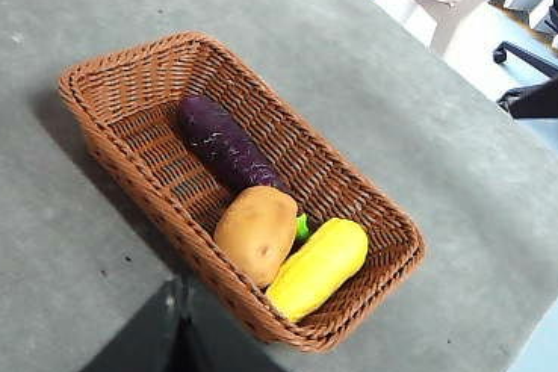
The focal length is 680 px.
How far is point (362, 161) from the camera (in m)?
0.720
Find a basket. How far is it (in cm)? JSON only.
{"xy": [124, 94], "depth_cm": 59.5}
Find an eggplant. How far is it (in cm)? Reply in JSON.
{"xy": [210, 132], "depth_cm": 59.7}
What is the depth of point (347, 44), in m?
0.881
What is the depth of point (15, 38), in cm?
64.9
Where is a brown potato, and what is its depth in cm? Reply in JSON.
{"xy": [254, 230], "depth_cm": 49.9}
